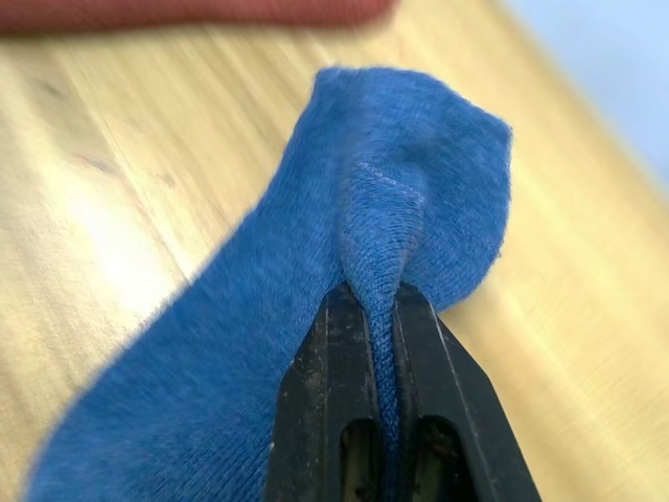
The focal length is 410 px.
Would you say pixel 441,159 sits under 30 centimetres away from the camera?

yes

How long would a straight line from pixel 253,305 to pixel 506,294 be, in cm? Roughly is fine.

9 centimetres

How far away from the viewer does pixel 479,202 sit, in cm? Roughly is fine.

12 centimetres

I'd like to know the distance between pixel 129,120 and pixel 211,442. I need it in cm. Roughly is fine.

11 centimetres

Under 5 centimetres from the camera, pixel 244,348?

no

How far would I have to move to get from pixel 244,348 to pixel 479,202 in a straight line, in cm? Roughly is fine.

8 centimetres

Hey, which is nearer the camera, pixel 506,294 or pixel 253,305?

pixel 253,305

